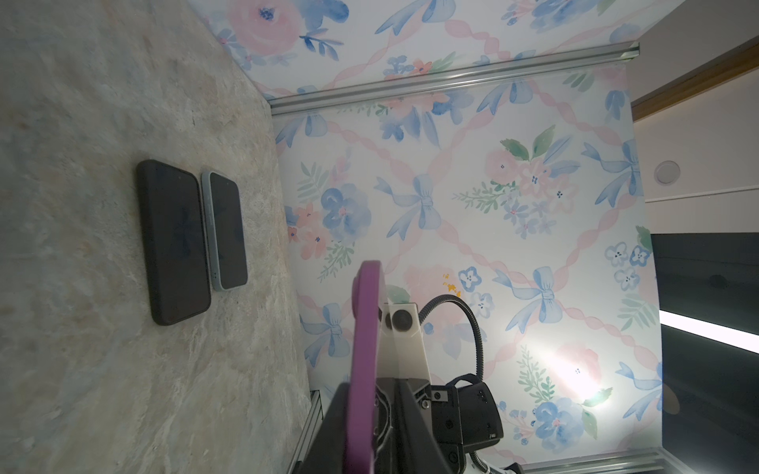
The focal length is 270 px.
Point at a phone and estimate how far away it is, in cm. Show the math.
Position in the image: (219, 188)
Endpoints: (218, 173), (230, 288)
Size in pixels = sqrt((230 - 218)**2 + (288 - 173)**2) = 116 px
True size ~ 14.9 cm
Depth = focal length * true size / size in pixels = 270 * 14.9 / 116 = 34.7 cm
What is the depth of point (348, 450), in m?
0.067
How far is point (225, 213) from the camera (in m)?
0.367
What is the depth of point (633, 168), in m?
0.689
